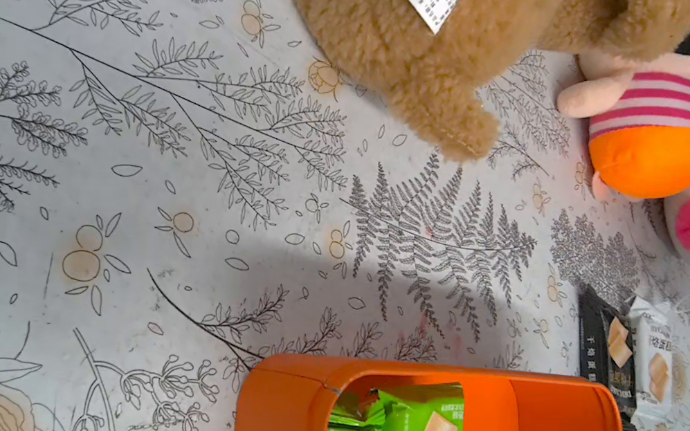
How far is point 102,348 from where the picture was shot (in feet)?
0.523

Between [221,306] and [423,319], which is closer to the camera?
[221,306]

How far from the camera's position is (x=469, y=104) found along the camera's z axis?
8.23 inches

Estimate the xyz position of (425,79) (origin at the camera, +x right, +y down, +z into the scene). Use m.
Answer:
(0.032, -0.053, 0.207)

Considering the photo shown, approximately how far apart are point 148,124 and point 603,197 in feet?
1.164

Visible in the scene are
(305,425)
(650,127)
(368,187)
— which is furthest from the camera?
(650,127)

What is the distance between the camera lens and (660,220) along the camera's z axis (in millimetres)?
462

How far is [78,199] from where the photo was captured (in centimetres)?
16.3

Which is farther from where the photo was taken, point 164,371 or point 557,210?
point 557,210

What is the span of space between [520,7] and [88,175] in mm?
176

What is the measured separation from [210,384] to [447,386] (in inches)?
4.26

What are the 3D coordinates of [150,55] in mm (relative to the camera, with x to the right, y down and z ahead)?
(-82, -63, 189)

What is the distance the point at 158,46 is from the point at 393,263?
0.500ft

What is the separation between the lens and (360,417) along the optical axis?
185 mm

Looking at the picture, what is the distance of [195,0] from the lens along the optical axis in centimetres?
20.7

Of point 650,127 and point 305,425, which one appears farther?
point 650,127

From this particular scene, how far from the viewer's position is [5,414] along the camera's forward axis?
0.451 feet

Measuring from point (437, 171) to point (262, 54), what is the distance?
12.3 centimetres

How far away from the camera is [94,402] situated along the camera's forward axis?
0.508 ft

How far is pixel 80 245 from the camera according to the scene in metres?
0.161

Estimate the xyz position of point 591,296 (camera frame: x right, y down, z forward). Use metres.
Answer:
(0.168, 0.054, 0.353)

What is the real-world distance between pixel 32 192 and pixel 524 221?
0.293 meters

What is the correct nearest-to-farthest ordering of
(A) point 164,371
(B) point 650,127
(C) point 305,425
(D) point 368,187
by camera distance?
(C) point 305,425, (A) point 164,371, (D) point 368,187, (B) point 650,127
